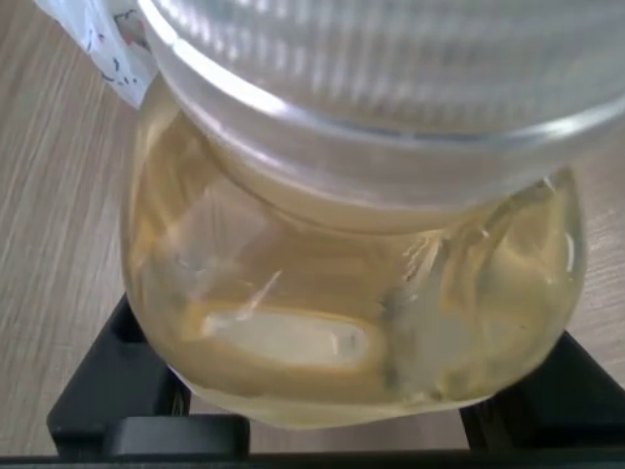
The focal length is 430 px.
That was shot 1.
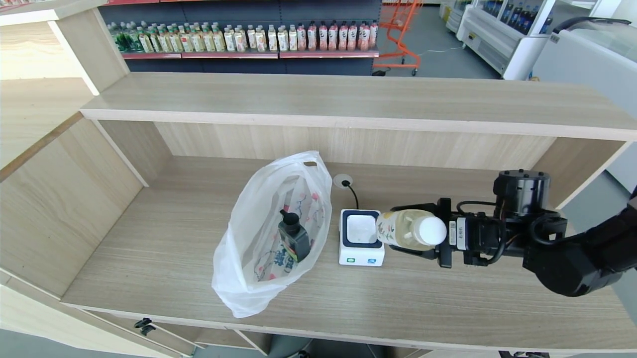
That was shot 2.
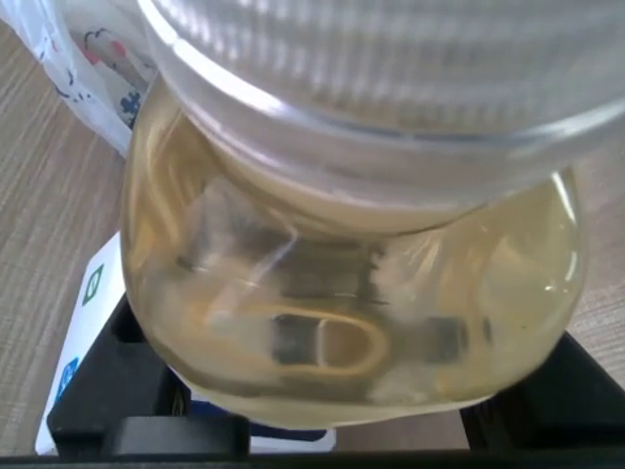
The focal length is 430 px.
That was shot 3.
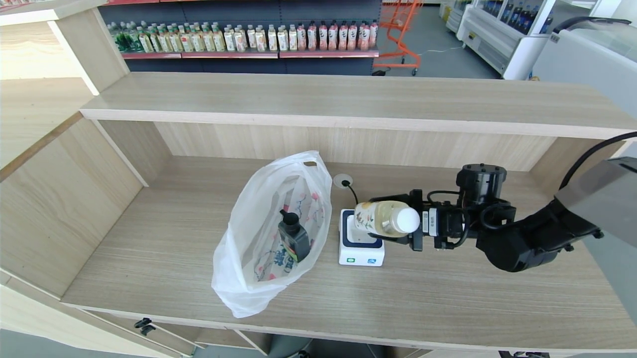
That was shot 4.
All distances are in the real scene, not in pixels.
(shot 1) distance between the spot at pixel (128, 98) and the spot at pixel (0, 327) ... 178 mm
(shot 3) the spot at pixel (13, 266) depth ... 191 mm
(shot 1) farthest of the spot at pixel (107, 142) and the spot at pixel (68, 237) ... The spot at pixel (107, 142)
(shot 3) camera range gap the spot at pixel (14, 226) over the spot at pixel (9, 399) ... 36 mm
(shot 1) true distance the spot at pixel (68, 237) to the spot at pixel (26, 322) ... 53 mm
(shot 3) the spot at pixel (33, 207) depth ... 212 mm
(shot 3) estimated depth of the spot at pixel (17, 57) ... 253 mm
